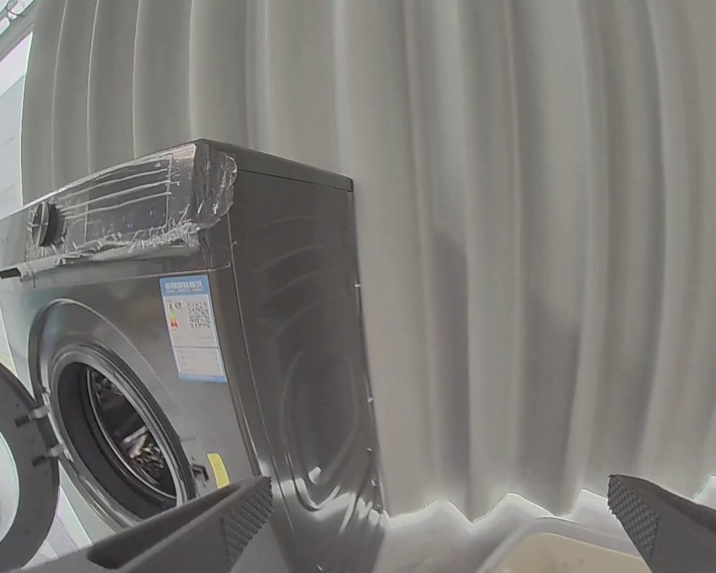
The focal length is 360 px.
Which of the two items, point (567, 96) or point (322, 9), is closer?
point (567, 96)

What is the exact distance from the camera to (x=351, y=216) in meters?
0.693

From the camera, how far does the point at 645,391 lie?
59.3 centimetres

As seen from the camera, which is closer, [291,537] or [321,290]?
[291,537]

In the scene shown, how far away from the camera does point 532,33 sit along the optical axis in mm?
572

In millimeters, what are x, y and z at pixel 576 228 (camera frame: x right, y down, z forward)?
(402, -112, 588)

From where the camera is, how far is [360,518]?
659mm

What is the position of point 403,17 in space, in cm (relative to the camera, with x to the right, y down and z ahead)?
(6.9, -56.2, 65.2)

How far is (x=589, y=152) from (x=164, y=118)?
988mm

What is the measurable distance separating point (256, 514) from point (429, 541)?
2.929 ft

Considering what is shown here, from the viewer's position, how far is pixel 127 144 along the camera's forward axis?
35.44 inches

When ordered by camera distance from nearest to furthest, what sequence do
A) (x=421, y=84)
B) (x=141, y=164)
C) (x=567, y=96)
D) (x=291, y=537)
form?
1. (x=141, y=164)
2. (x=291, y=537)
3. (x=567, y=96)
4. (x=421, y=84)

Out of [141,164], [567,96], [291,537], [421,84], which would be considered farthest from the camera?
[421,84]

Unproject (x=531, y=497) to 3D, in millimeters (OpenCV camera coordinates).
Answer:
(427, 553, 774)

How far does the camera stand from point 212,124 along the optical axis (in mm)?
834

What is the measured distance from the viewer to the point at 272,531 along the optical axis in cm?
39.6

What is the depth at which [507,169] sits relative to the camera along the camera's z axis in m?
0.661

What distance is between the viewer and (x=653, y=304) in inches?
22.23

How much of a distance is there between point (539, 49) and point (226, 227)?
654mm

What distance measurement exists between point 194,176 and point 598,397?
2.732ft

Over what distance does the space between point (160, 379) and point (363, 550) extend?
1.817ft

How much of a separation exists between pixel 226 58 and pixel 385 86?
17.31 inches
